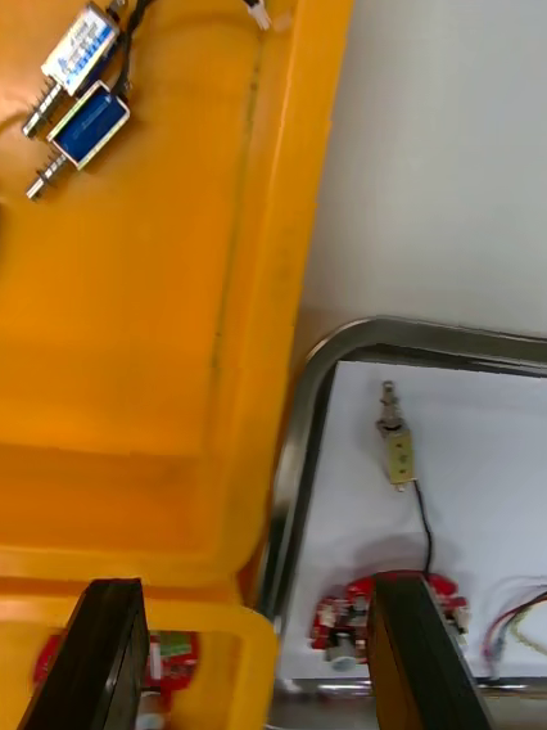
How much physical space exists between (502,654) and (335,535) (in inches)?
6.14

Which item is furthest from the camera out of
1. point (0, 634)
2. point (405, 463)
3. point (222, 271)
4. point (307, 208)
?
point (0, 634)

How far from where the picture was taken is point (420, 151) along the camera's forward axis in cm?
21.8

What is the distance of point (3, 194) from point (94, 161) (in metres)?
0.040

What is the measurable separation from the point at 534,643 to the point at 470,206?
28.3 cm

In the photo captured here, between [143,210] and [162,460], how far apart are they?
11.9 cm

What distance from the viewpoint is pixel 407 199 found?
0.739 feet

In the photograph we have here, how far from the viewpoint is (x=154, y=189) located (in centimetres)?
20.9

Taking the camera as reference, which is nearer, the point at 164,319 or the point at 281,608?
the point at 164,319

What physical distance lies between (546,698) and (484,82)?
0.370 m

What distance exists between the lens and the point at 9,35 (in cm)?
18.4

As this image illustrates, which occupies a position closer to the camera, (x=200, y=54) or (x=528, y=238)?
(x=200, y=54)

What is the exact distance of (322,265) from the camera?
0.758ft

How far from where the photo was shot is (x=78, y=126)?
0.185 meters

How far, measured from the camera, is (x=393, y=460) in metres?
0.250

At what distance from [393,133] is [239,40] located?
7.4cm

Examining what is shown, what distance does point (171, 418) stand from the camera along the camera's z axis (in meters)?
0.246

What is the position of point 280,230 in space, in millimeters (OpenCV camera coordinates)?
(2, -42, 157)

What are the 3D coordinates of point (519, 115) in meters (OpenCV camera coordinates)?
(0.107, -0.109, 0.218)

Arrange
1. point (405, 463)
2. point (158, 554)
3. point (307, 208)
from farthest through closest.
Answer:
point (405, 463), point (158, 554), point (307, 208)

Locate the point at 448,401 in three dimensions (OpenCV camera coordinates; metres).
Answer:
(0.090, 0.019, 0.261)

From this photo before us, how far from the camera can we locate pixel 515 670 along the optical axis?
13.30 inches

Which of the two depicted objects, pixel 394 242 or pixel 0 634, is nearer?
pixel 394 242
